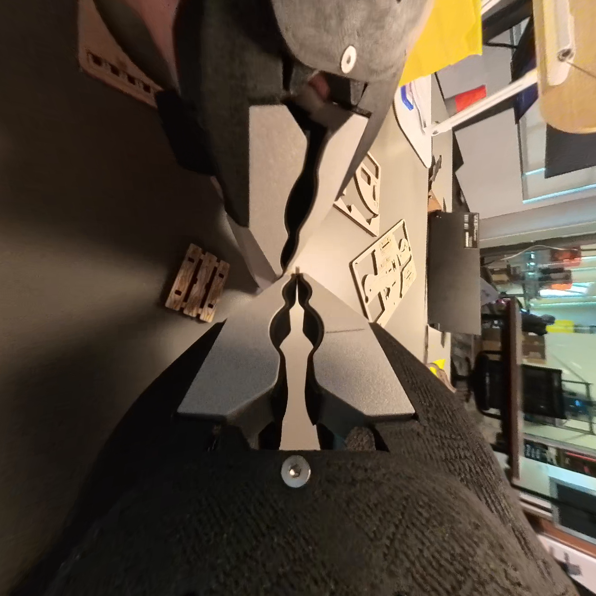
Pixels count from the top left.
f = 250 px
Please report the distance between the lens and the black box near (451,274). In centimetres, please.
That's 50.0 centimetres.
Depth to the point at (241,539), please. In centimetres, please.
The point at (241,539) sits about 4.2 centimetres away.
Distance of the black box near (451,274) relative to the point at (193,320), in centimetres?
About 52.1 centimetres apart.
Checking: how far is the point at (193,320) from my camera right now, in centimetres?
Around 13.1 centimetres.
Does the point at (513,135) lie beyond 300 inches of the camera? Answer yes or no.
no
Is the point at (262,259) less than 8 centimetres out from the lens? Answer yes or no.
no
